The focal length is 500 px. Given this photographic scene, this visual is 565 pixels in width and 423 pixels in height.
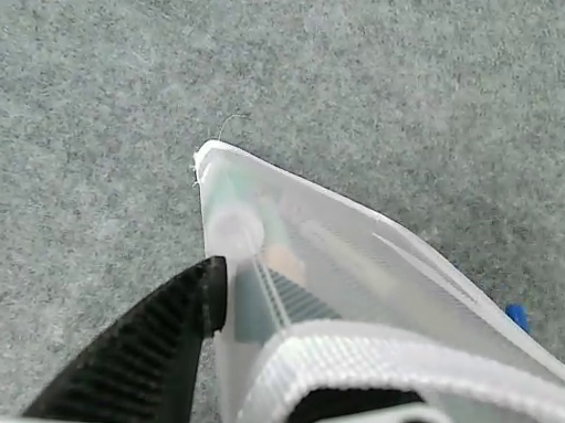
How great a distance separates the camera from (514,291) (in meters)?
0.313

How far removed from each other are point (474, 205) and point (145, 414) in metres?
0.264

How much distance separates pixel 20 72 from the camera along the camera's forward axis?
254 mm

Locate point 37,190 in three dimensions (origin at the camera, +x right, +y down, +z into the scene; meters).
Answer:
(-0.127, -0.011, 0.256)

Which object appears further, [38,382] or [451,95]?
[451,95]

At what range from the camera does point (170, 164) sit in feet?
0.886

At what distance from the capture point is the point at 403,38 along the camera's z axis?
299 mm

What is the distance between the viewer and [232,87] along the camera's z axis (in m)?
0.277

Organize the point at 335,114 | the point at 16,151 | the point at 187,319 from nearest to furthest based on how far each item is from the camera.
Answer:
1. the point at 187,319
2. the point at 16,151
3. the point at 335,114

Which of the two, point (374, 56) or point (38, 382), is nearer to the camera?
point (38, 382)

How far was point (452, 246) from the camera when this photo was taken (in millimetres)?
305

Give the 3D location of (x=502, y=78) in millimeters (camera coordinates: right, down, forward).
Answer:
(134, -81, 312)

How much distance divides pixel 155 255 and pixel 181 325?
163mm

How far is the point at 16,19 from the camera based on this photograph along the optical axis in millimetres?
254

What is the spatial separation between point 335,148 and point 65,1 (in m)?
0.166

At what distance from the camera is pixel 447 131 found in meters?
0.304

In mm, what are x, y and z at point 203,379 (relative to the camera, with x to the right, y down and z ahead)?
(-42, 91, 273)

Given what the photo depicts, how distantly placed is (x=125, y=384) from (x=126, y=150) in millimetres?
194

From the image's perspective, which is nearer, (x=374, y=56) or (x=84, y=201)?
(x=84, y=201)

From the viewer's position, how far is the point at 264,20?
0.281 meters

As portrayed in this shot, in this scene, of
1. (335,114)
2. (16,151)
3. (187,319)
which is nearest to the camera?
(187,319)

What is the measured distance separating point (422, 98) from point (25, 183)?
0.227 metres

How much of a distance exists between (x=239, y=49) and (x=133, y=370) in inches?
8.66
